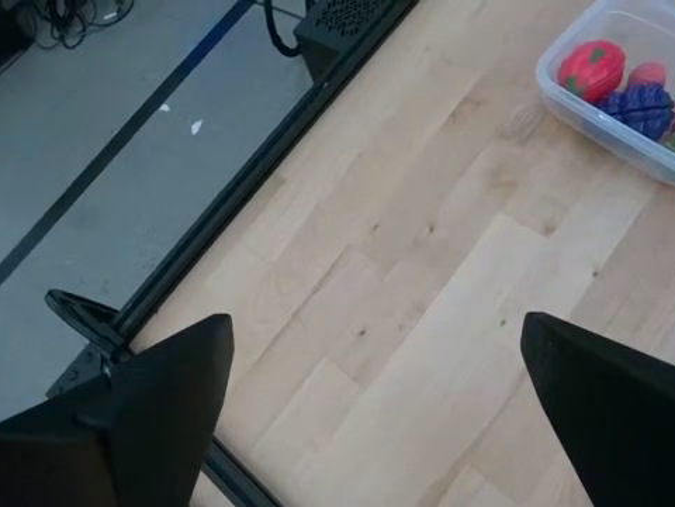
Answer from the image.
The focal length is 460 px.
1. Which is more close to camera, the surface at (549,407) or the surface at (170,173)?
The surface at (549,407)
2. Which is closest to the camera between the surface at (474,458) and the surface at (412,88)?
The surface at (474,458)
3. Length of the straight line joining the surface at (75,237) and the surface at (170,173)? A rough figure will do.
0.40 meters
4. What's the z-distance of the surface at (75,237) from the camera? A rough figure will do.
1.57 meters
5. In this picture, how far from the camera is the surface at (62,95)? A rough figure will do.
1.83 meters
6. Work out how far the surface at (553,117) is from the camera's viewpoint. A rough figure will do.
0.42 meters
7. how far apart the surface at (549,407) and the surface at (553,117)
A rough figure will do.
0.40 meters
